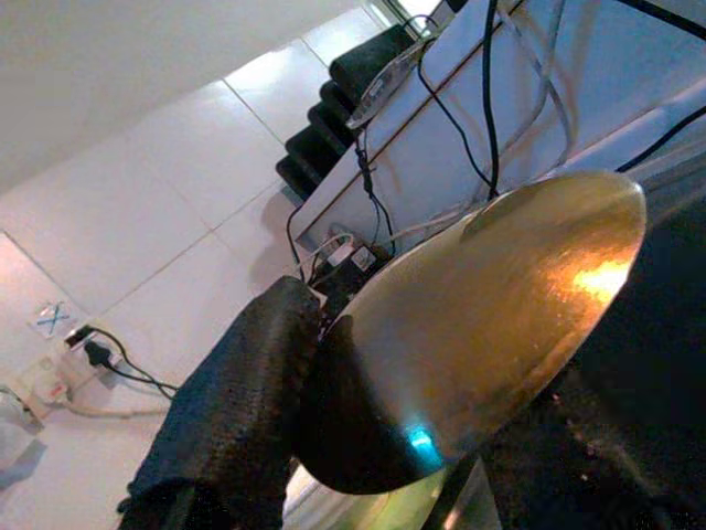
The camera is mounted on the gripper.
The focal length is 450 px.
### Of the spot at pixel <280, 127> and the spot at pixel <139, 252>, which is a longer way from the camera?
spot at pixel <280, 127>

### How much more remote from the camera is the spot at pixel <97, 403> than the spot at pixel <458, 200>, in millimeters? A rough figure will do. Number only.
150

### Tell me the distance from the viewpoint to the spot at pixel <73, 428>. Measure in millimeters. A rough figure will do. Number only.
728

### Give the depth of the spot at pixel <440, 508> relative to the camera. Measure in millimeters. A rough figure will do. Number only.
246

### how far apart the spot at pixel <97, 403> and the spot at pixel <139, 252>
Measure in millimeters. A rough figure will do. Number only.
273

